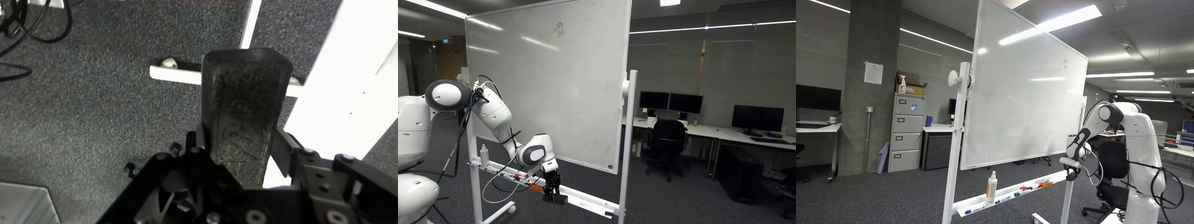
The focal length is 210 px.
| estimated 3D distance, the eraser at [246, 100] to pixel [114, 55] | 101.1 cm |
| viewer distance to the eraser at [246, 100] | 13.1 cm |
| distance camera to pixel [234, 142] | 14.5 cm |
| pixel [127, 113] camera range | 121.1 cm |
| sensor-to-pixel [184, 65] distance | 103.3 cm |
